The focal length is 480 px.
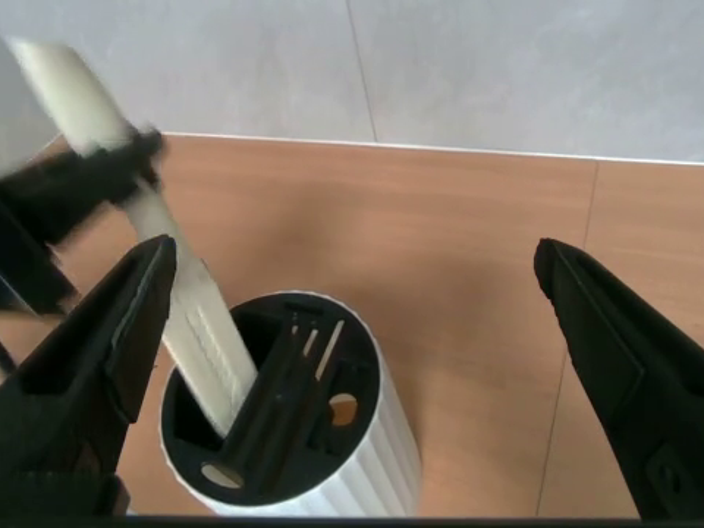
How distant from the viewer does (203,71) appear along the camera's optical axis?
72.2 cm

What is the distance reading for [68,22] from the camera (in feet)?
2.477

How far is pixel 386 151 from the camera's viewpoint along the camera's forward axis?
70.8cm

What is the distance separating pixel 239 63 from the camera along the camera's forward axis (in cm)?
68.4

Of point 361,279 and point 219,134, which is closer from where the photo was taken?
point 361,279

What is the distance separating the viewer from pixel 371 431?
269 millimetres

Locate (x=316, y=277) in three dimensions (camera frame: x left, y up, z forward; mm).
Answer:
(46, -18, 585)

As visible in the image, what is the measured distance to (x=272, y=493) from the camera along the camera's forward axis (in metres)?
0.253

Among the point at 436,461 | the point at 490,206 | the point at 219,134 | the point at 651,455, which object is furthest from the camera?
the point at 219,134

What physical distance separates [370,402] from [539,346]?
25.5 centimetres

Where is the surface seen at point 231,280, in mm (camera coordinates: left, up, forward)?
(159, -22, 611)

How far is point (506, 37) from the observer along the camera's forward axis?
1.717ft

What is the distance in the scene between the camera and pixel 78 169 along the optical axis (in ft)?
0.740

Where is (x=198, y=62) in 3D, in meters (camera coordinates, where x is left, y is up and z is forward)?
(0.235, 0.308, 0.710)

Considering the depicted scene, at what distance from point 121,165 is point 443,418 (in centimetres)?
34.9

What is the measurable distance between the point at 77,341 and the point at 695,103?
0.610 m

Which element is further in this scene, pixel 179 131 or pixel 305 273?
pixel 179 131

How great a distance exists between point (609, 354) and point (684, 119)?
548 mm

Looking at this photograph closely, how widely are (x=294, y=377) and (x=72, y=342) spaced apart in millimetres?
217

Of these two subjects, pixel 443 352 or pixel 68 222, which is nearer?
pixel 68 222

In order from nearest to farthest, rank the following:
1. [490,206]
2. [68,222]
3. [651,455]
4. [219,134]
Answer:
[651,455], [68,222], [490,206], [219,134]

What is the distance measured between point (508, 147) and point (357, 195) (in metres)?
0.206

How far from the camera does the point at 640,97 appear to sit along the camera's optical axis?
52.2cm
